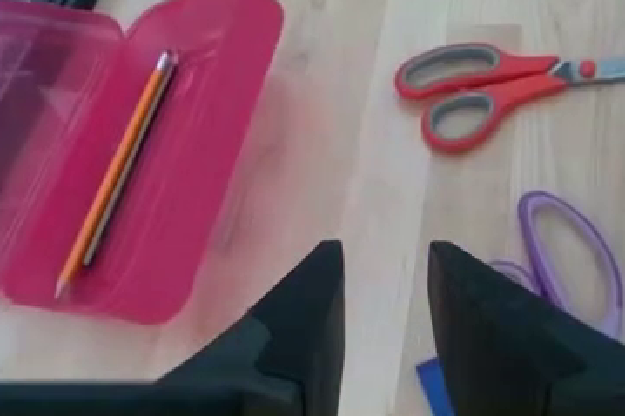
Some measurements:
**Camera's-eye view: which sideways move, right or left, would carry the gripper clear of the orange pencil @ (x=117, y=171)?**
right

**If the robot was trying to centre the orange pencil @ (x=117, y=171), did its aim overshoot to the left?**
no

